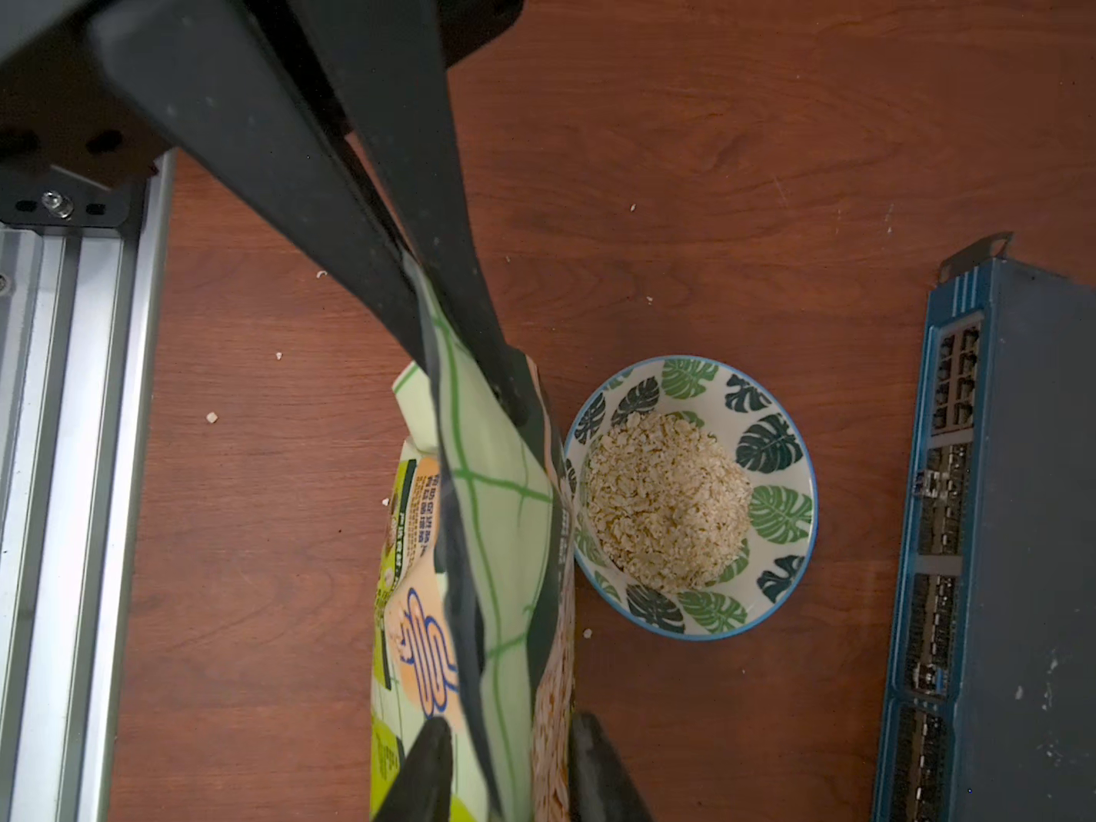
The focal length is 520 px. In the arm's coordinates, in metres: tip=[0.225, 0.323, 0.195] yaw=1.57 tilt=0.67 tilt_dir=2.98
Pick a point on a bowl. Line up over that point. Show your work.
Bowl: pixel (687, 386)
Going straight down, the gripper lands at: (475, 627)
Error right in the picture ~ 0.103 m
Error up in the picture ~ 0.115 m
Picture right, in the arm's axes = (cos(yaw), sin(yaw)) = (cos(1.57), sin(1.57)) = (0.001, 1.000)
Picture up, in the arm's axes = (-sin(yaw), cos(yaw)) = (-1.000, 0.001)
Move = error right * picture right + error up * picture up = 0.103 * (0.001, 1.000) + 0.115 * (-1.000, 0.001) = (-0.115, 0.103) m
New position = tip + move = (0.225, 0.323) + (-0.115, 0.103) = (0.110, 0.426) m
Distance to move = sqrt((-0.115)**2 + 0.103**2) = 0.154 m
Lined up already (within 0.02 m)? 0.154 >= 0.02, so no
